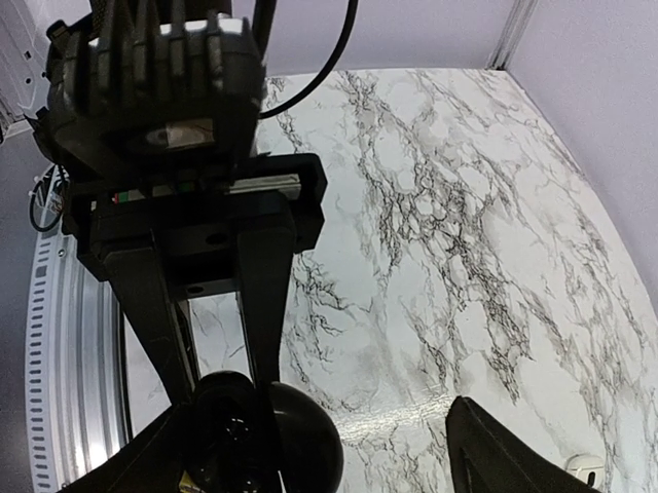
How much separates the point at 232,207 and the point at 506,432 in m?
0.11

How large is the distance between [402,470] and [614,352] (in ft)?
1.06

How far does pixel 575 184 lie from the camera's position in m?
0.47

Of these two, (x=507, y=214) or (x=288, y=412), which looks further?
(x=507, y=214)

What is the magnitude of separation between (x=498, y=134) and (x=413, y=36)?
25.8 centimetres

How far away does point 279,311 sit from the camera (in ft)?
0.37

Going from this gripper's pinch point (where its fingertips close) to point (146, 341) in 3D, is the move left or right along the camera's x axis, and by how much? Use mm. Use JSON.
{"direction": "left", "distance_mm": 56}

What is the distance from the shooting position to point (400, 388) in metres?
0.32

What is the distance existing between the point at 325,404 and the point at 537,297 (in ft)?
0.92

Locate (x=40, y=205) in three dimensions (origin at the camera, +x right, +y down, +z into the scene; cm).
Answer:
(-39.9, -5.4, 39.5)

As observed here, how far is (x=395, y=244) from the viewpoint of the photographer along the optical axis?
0.40 m

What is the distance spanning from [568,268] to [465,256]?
6.40 inches

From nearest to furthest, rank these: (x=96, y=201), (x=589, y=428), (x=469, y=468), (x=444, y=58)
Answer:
1. (x=469, y=468)
2. (x=96, y=201)
3. (x=589, y=428)
4. (x=444, y=58)

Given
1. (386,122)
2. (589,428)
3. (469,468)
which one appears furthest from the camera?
(386,122)

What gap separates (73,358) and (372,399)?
0.32 m

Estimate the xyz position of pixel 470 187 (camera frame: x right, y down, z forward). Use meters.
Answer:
(0.202, -0.076, 0.445)

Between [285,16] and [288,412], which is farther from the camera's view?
[285,16]

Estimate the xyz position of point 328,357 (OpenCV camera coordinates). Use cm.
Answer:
(0.8, 11.0, 33.1)

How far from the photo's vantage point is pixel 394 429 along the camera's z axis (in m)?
0.30

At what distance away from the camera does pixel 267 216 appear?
4.63 inches

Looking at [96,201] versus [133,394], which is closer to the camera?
[96,201]

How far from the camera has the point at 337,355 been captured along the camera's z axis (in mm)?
332

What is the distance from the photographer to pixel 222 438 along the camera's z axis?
87 mm

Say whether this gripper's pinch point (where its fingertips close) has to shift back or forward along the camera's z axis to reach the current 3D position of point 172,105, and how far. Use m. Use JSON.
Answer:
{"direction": "back", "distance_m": 0.049}

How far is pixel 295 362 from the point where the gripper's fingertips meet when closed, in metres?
0.24

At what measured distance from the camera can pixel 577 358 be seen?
336mm

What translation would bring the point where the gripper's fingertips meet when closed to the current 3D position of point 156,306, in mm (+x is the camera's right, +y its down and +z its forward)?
(-52, -32, 8)
